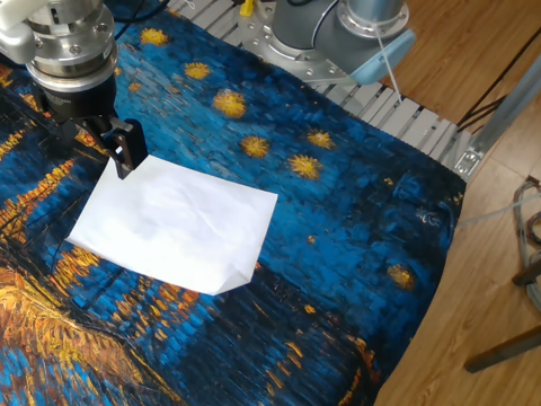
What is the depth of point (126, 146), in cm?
55.2
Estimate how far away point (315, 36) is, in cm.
92.1
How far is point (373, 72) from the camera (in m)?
0.869
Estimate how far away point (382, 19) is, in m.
0.802
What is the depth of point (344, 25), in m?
0.845
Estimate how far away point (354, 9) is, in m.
0.813
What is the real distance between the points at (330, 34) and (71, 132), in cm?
49.8
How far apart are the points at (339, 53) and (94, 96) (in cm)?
53.7
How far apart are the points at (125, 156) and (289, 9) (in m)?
0.531
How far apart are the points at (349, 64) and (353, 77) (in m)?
0.026
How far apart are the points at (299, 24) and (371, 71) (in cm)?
16.3
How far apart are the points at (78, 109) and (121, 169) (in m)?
0.112
